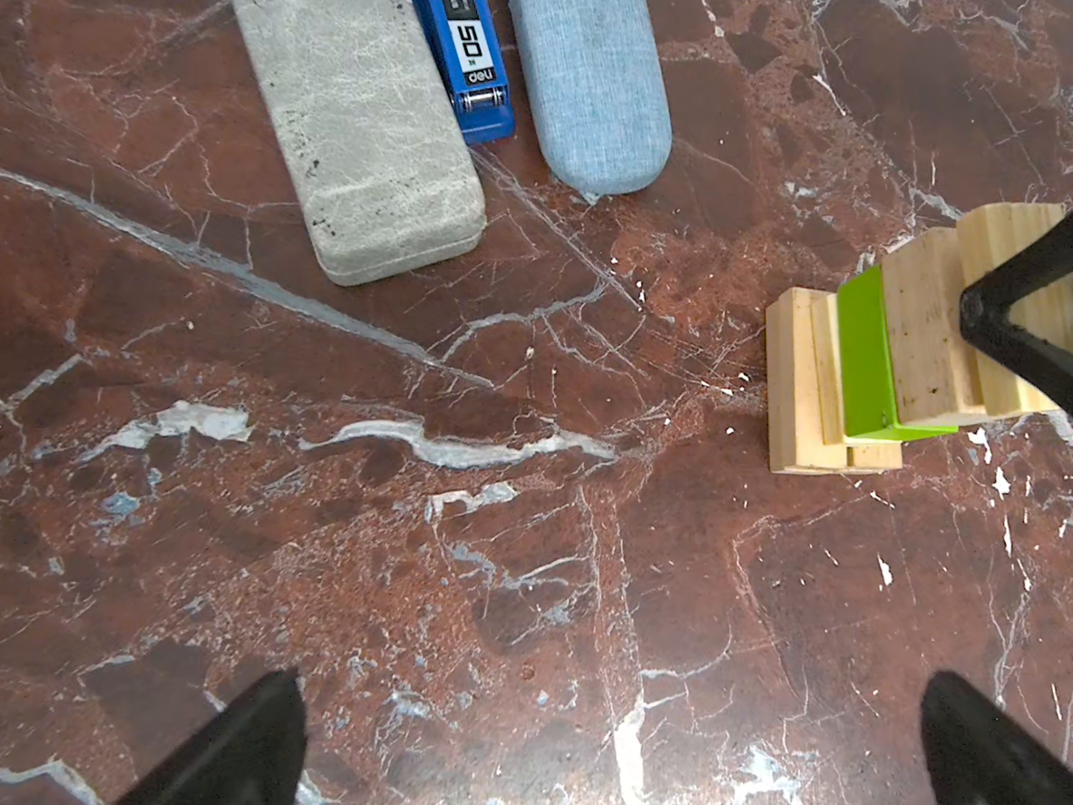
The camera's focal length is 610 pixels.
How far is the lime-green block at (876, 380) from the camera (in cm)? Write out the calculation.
Real size ≈ 6.3 cm
Endpoints: (836, 295), (905, 440)
Size in the image = √((905 − 836)² + (440 − 295)²) = 161 px
Depth = focal length × real size / size in the image = 610 × 6.3 / 161 = 23.9 cm
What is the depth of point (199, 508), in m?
0.228
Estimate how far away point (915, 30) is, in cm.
36.9
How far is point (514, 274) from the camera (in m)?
0.276
